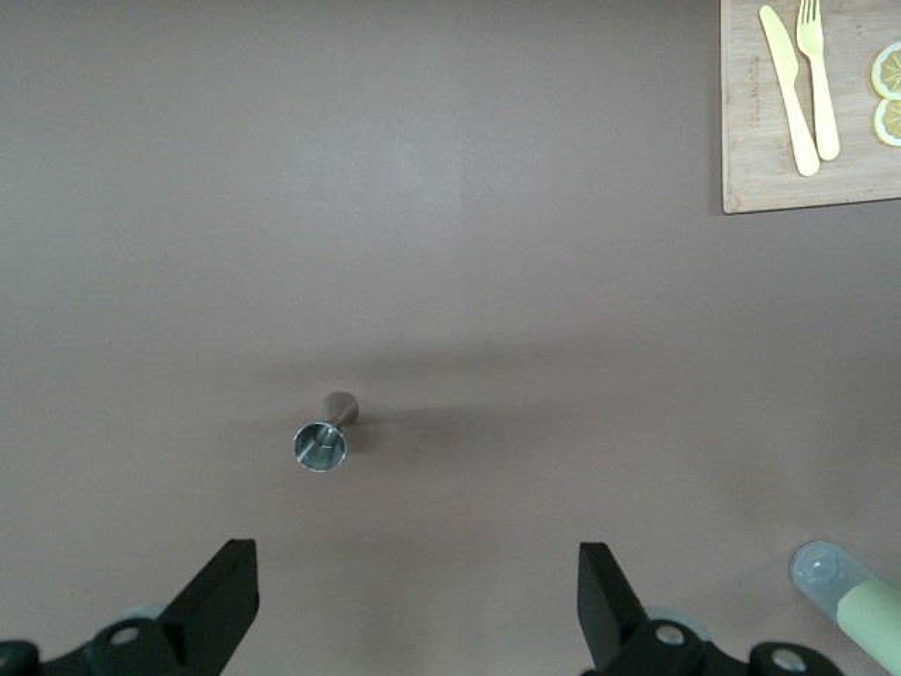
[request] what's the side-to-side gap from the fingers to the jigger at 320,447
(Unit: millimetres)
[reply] The lateral shift required before the jaws line up with the jigger at 320,447 is 118 mm left.
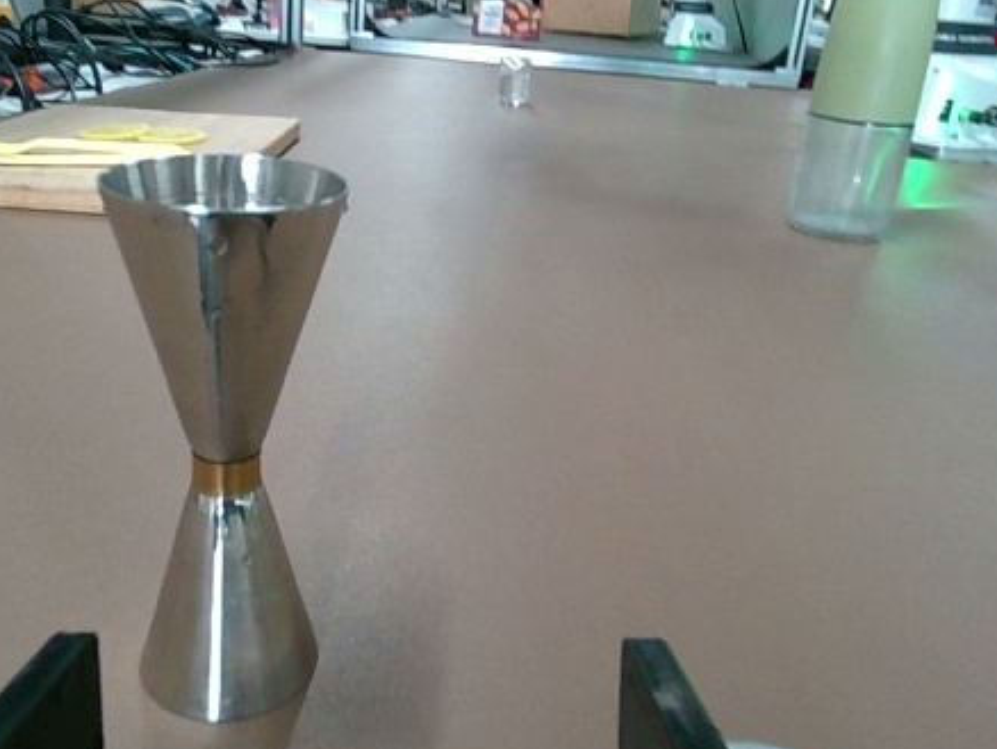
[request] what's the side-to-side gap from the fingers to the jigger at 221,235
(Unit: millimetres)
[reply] The lateral shift required before the jaws line up with the jigger at 221,235 is 22 mm left.
